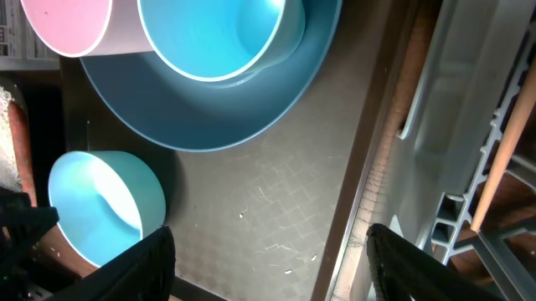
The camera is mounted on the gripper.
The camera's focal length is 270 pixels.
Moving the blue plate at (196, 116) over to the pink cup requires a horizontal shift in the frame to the left.
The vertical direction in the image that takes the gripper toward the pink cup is up.
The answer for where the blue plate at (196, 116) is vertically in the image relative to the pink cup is down.
